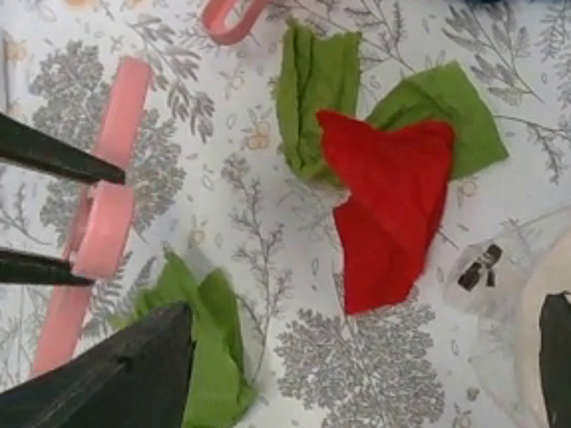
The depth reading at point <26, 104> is 54.3 cm.
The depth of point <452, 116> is 39.0 cm.
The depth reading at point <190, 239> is 46.0 cm.
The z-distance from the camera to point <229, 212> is 45.3 cm.
